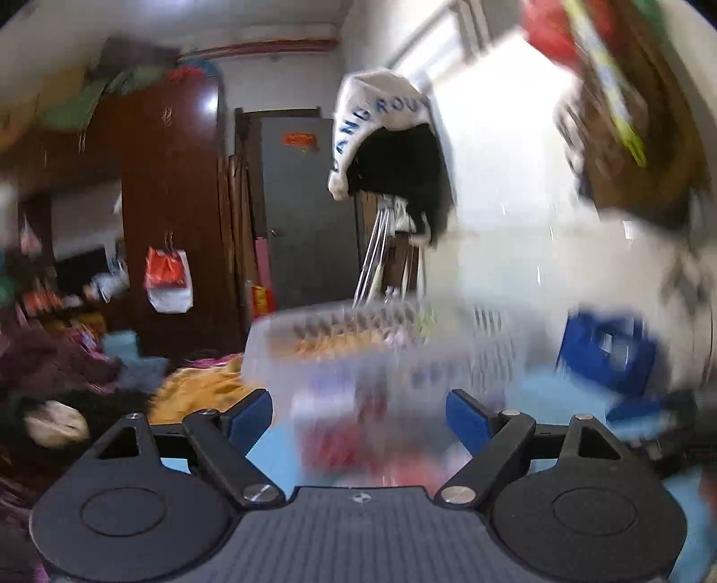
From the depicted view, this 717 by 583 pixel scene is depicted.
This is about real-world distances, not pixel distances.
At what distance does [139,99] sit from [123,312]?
1667mm

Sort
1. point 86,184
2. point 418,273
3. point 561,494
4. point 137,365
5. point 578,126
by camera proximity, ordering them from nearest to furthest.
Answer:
1. point 561,494
2. point 578,126
3. point 137,365
4. point 418,273
5. point 86,184

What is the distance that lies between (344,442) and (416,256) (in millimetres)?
1523

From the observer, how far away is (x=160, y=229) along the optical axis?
203.6cm

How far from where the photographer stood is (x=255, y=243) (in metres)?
2.632

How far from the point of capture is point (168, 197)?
2.003m

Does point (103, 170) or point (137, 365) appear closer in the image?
point (137, 365)

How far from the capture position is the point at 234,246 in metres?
2.479

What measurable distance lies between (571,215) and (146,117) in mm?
2697

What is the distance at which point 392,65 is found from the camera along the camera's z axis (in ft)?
4.064

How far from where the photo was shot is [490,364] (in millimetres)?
283

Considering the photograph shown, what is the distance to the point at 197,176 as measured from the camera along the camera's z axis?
2.037 m

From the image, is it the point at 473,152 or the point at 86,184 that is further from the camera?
the point at 86,184

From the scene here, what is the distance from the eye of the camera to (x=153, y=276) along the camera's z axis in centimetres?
201.7

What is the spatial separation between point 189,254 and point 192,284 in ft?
0.736

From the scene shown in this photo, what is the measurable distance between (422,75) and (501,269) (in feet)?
3.462

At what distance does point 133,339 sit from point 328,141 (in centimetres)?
219.7

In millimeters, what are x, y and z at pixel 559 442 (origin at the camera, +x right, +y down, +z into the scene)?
(61, 38, 83)

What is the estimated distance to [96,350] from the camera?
6.112 ft

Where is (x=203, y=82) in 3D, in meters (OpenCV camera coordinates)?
(-1.172, -1.772, 1.853)

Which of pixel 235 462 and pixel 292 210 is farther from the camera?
pixel 292 210

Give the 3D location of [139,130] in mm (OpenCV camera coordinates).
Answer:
(-1635, -1400, 1800)

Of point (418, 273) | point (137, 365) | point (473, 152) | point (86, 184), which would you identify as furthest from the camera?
point (86, 184)
